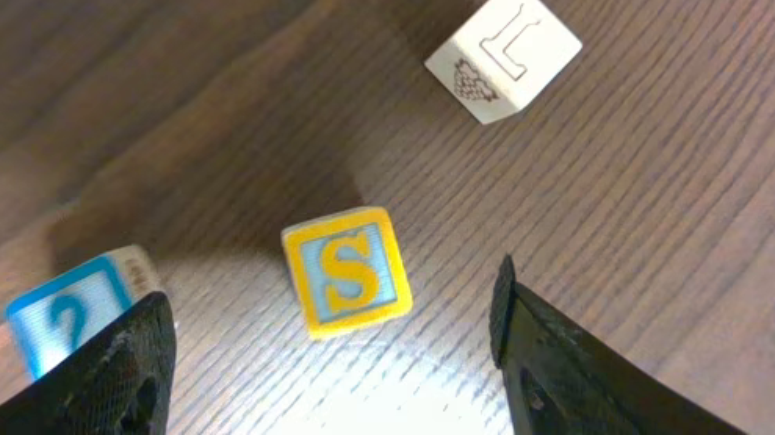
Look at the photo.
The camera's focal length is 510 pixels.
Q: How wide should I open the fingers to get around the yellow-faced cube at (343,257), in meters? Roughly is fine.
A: 0.03 meters
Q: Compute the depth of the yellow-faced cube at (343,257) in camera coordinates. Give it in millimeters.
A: 138 millimeters
